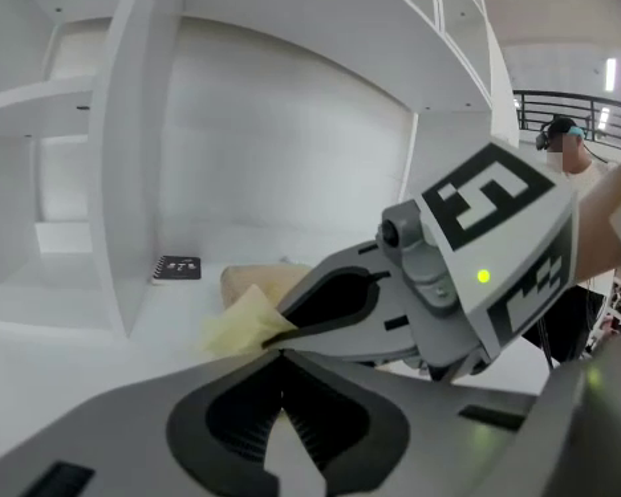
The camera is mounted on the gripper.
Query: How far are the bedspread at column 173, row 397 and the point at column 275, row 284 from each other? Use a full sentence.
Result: No bedspread in view, so I can't say.
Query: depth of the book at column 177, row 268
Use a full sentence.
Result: The book at column 177, row 268 has a depth from the camera of 0.310 m.
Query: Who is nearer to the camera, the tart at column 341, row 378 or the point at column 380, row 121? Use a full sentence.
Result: I'd need a view that shows the tart, and this one doesn't.
